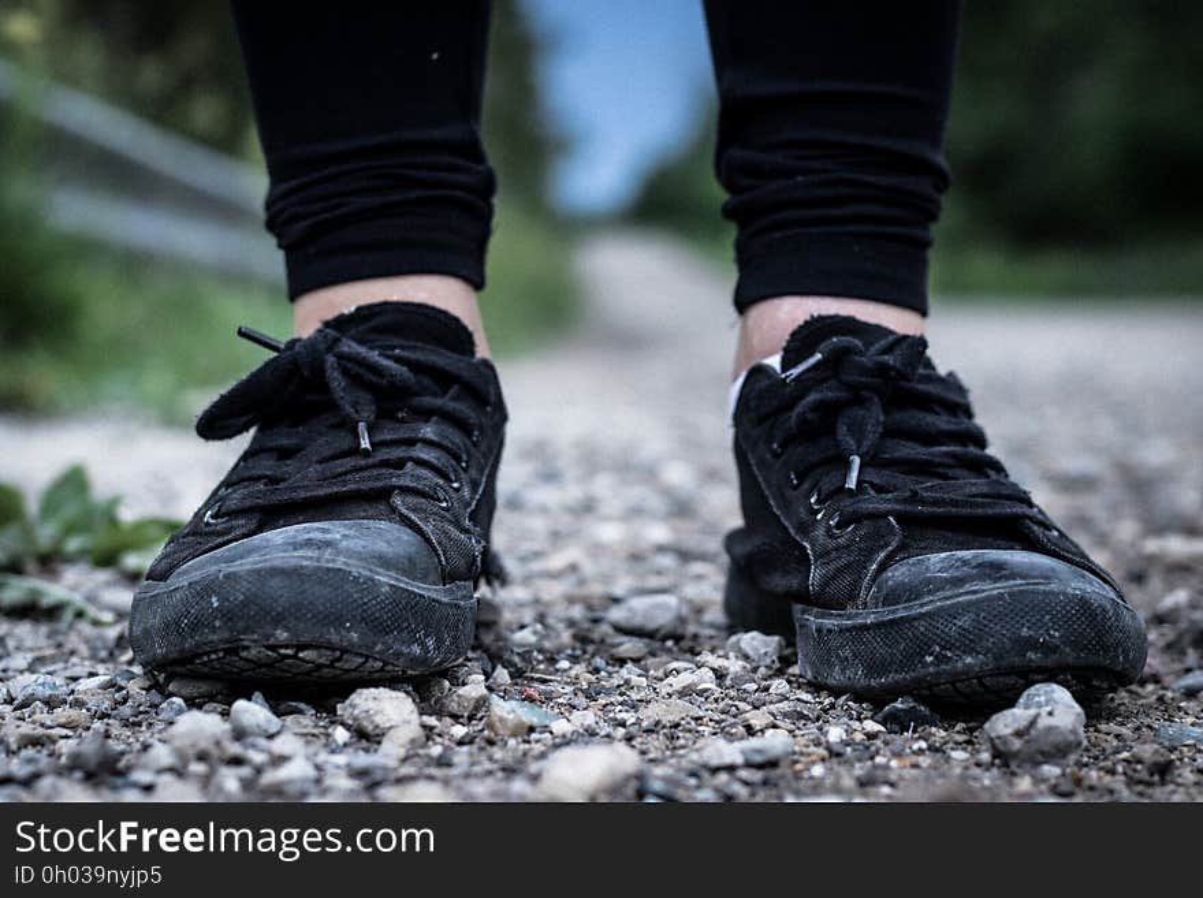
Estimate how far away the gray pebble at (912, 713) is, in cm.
103.0
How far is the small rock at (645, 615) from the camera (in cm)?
115.0
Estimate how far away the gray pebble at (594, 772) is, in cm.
97.4
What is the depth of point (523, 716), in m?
1.022
